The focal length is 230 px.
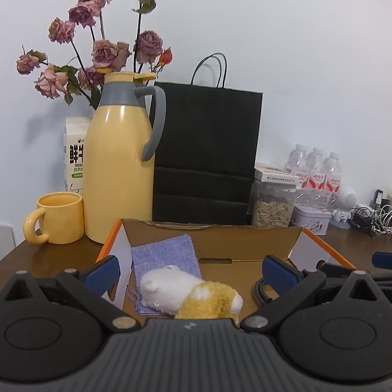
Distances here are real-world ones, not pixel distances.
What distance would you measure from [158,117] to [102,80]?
0.16 m

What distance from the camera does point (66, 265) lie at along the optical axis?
12.02 inches

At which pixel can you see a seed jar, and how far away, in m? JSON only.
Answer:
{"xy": [274, 205], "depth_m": 0.517}

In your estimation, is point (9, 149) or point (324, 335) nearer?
point (324, 335)

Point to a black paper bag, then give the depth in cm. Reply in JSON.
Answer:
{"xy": [208, 151], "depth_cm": 50.2}

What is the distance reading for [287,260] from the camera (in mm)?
393

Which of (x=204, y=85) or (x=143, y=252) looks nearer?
(x=143, y=252)

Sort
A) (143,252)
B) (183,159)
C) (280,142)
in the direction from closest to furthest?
1. (143,252)
2. (183,159)
3. (280,142)

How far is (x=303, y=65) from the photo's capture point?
0.54 meters

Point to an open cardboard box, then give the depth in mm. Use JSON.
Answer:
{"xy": [223, 241], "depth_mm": 368}

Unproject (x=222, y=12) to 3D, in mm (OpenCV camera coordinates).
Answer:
(79, -539, 493)

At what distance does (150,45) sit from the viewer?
0.36 meters

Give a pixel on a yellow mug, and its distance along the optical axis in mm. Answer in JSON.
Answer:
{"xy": [57, 222], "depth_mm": 345}

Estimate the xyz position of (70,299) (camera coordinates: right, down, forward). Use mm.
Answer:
(-49, 40, 71)

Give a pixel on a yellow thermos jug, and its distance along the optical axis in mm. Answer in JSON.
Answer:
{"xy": [119, 169], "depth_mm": 357}

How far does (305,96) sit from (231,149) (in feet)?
1.06

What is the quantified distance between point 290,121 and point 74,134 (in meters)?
0.56

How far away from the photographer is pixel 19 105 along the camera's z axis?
53.9 centimetres

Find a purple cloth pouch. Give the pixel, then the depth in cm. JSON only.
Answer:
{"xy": [162, 256], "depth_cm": 33.7}

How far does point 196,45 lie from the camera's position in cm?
52.6

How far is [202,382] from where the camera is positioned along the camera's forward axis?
3.7cm

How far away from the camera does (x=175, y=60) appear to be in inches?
21.13

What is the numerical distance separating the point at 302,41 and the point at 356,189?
0.53 meters
